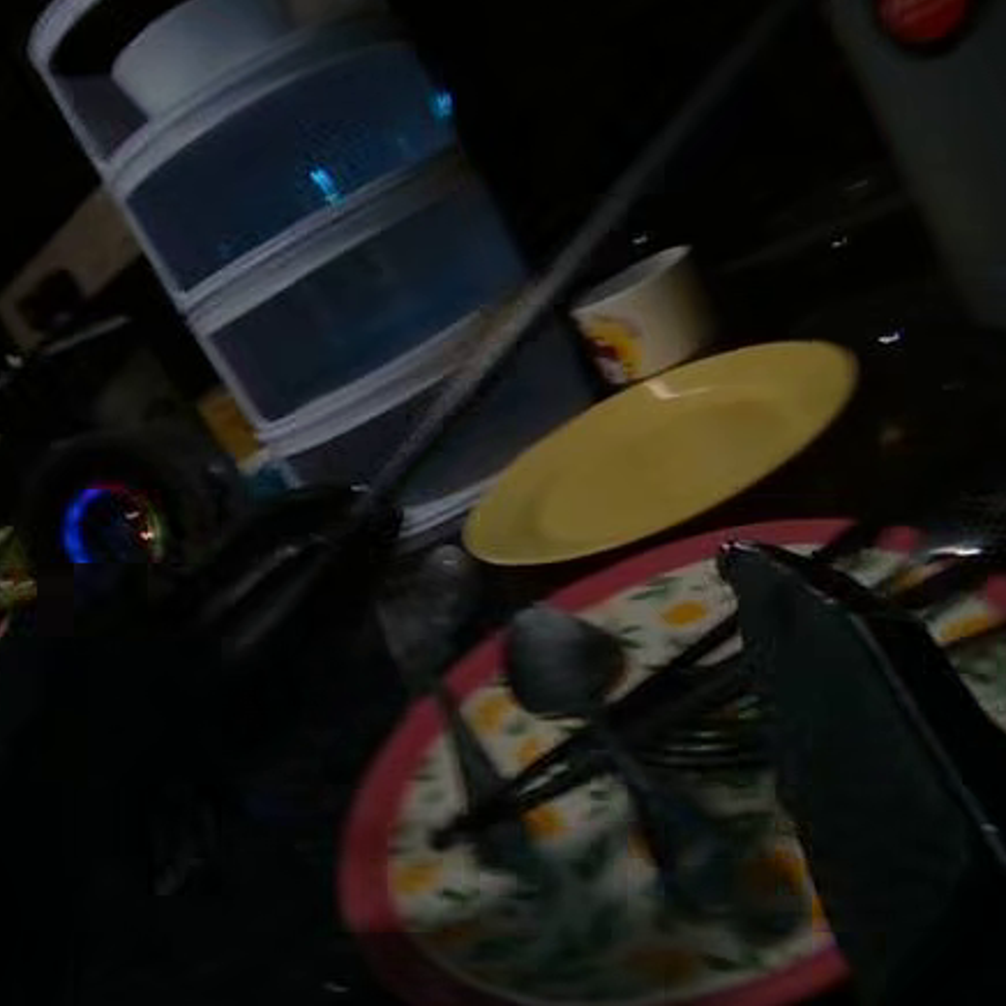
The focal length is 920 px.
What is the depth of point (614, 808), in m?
0.270
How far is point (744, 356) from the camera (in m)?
0.518
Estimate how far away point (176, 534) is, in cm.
61.8
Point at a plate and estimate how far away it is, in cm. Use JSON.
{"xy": [695, 434], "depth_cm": 50.0}
